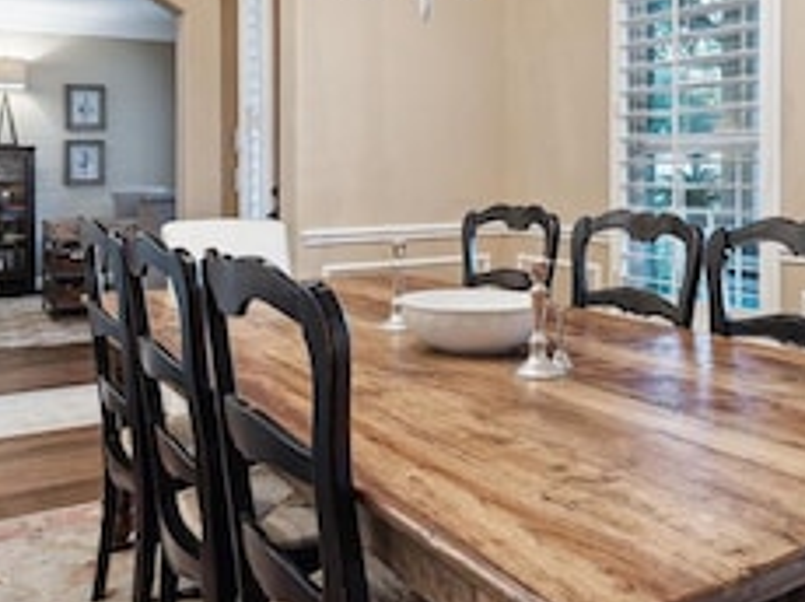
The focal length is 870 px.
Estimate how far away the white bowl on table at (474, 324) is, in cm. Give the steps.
Opposite edges: (402, 318), (532, 318)
Actual size ≈ 27.8 cm
Size in the image = 532 - 402 = 130 px
Distance from the camera = focal length * actual size / size in the image = 870 * 27.8 / 130 = 186.0 cm
